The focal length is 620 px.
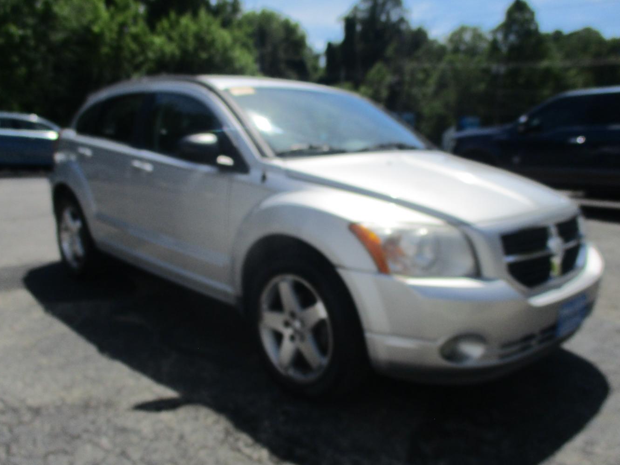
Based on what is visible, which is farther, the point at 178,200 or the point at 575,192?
the point at 575,192

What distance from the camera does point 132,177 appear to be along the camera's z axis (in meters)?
4.26

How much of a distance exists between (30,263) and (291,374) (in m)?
3.87

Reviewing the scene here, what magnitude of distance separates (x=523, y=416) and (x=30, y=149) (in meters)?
16.0

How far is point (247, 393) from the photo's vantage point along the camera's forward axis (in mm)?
3146

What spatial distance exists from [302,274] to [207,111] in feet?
4.61

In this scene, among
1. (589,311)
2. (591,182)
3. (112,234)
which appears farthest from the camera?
(591,182)

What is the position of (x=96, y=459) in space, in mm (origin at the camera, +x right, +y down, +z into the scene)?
(-874, 928, 2552)

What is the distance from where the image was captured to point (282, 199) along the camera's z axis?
3.10 metres

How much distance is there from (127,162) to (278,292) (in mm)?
1806

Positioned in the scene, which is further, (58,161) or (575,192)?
(575,192)

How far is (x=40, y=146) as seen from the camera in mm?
16481

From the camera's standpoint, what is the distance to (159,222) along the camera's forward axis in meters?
4.02

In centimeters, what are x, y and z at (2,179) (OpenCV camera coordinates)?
(-746, -129, 1518)

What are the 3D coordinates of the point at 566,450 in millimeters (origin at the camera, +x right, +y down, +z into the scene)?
(1090, 927, 2624)

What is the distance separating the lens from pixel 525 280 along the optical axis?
279cm

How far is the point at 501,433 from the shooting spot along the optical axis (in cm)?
277

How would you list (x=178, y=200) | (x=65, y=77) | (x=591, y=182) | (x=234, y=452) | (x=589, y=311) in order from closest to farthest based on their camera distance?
(x=234, y=452)
(x=589, y=311)
(x=178, y=200)
(x=591, y=182)
(x=65, y=77)

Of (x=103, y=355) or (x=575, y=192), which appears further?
(x=575, y=192)

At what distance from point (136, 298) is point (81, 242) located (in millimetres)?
767

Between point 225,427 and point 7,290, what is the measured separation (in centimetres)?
302

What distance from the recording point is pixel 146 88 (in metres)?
4.48

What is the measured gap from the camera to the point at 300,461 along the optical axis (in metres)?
2.55
